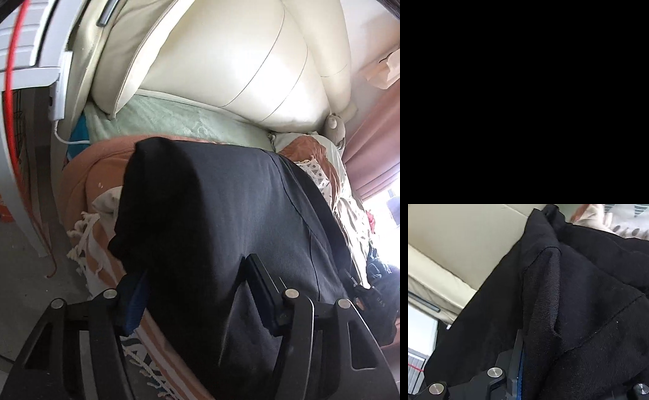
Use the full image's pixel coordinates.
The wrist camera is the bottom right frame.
So is the point at (484, 225) further from the camera than 100 centimeters, would you say?

No.

So is the point at (636, 325) further from the camera than 5.1 centimeters, would you say?

Yes.

So is the point at (431, 230) further from the camera than 38 centimeters, would you say?

Yes.

So is the point at (646, 208) further from the camera than 21 centimeters, would you say?

Yes.

So is the point at (417, 205) further from the camera than 100 centimeters, would you say?

No.

So is the point at (565, 240) further from the camera than 8 centimeters, would you say?

Yes.

Distance of the point at (416, 370) from camera < 100 centimeters?

Yes.

